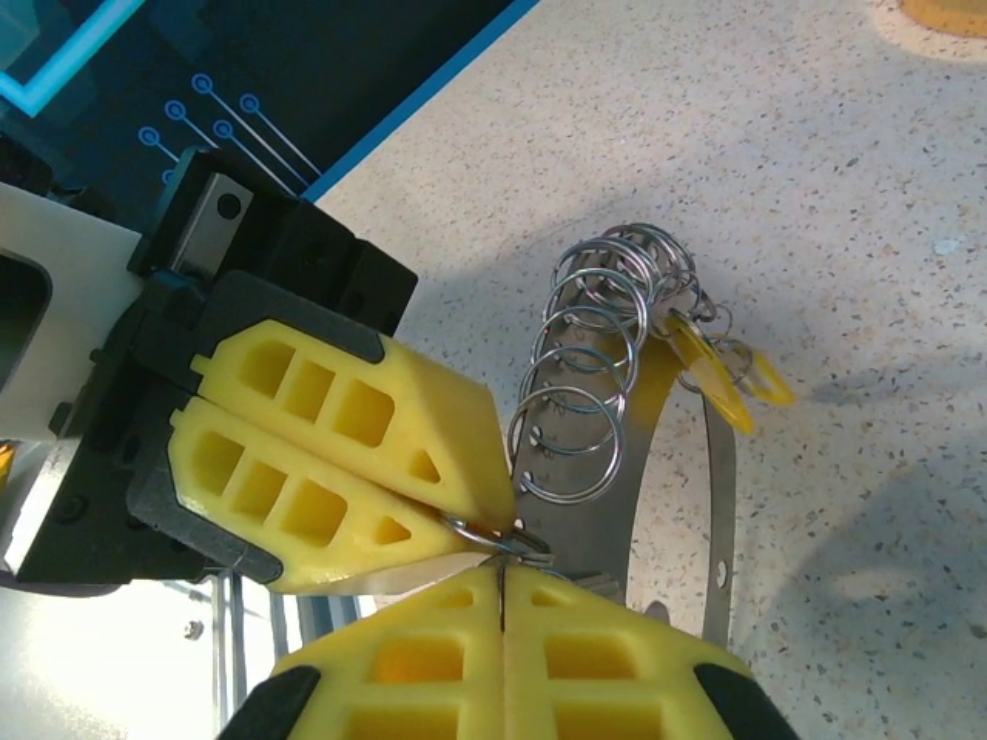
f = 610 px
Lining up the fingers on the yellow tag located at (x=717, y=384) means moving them two inches to the right and zero inches up.
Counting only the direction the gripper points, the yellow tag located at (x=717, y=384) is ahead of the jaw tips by three inches.
